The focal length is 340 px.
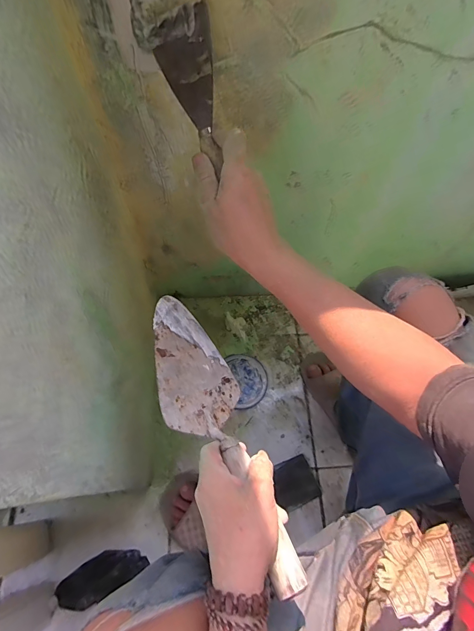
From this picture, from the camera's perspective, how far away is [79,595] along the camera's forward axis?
0.536 meters

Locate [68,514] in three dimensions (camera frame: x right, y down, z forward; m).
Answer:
(-0.327, 0.387, 0.667)

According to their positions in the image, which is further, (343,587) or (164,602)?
(343,587)

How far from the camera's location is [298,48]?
1.266 ft

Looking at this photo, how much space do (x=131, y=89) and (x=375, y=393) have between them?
437 mm

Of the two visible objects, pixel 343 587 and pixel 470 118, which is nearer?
pixel 343 587

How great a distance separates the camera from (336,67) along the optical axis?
40.8 centimetres

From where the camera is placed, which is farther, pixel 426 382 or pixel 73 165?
pixel 73 165

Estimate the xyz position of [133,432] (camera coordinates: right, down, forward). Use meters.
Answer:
(-0.161, 0.181, 0.533)

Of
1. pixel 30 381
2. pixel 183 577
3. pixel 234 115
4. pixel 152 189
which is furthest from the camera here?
pixel 152 189

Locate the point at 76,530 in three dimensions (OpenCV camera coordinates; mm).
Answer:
(-309, 415, 665)

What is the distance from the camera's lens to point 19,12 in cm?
26.0

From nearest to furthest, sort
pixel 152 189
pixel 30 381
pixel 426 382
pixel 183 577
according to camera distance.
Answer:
pixel 30 381, pixel 426 382, pixel 183 577, pixel 152 189

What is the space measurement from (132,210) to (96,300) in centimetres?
23.7

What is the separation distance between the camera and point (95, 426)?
387 millimetres

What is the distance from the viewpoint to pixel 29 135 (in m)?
0.266

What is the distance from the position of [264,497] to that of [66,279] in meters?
0.262

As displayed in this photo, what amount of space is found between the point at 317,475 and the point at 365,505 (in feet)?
0.961

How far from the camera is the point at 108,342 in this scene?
1.471 feet

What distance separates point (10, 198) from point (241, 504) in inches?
11.18

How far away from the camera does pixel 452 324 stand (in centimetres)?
38.5

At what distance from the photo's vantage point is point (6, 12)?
0.242 m

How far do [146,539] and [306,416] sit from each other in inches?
15.67
